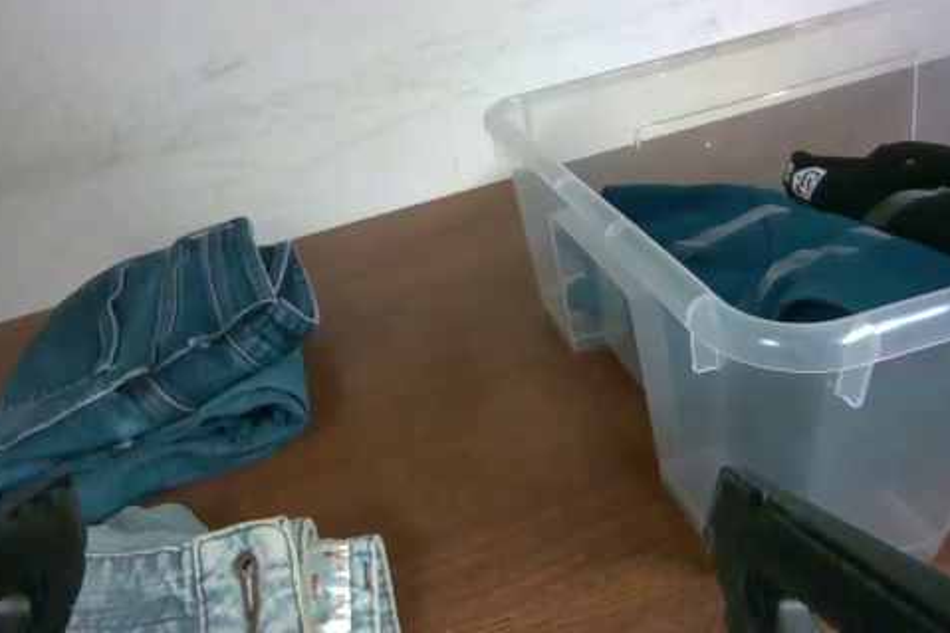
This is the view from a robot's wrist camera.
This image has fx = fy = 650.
Along the approach direction, how far is the teal garment at (798, 264) past the fingertips in cm? Answer in JSON. Answer: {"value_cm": 17.8}
Say whether the container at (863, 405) is left of the gripper. Answer in JSON. Answer: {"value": false}
Please estimate how far the container lies ahead of the gripper tips along its pointing axis. Give it in cm. Answer in JSON. Answer: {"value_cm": 7.5}
How far left/right must the TCP travel to sit in line with the teal garment at (798, 264) in cm? Answer in JSON. Use signs: + is left. Answer: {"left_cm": -17.1}
